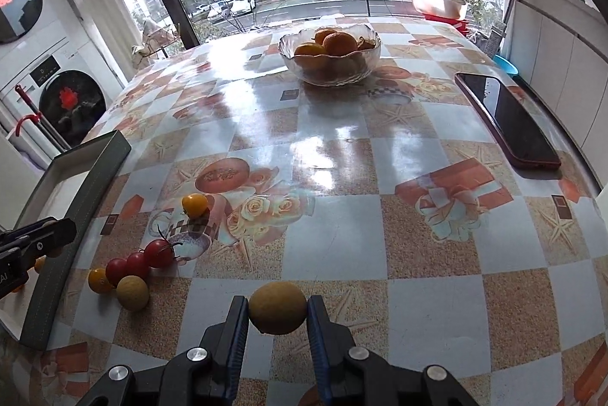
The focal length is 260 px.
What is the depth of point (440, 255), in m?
0.14
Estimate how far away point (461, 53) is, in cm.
26.1
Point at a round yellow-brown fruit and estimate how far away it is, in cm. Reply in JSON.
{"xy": [278, 304], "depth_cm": 11.2}
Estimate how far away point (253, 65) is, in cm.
34.9
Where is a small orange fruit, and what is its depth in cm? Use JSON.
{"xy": [338, 44], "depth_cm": 22.2}
